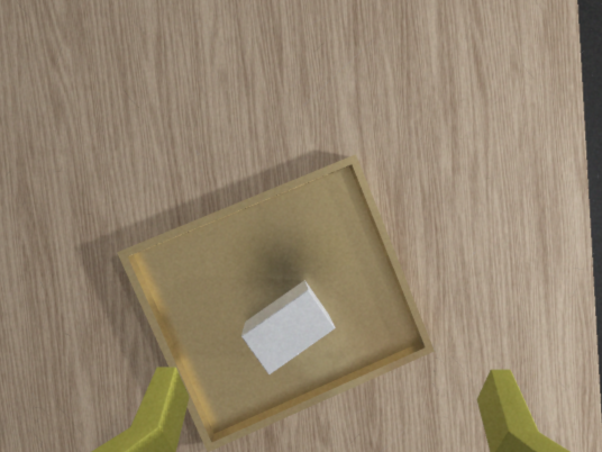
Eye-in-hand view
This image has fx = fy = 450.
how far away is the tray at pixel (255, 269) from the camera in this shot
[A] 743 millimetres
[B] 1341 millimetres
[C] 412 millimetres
C

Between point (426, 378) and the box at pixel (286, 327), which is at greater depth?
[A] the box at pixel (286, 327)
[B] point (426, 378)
B

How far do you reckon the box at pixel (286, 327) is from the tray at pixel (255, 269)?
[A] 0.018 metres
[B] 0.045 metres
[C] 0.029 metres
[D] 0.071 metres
D

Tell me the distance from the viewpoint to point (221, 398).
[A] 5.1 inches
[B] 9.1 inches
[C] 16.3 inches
C

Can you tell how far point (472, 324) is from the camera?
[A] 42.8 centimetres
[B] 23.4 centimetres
A

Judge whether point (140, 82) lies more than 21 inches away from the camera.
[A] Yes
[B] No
B

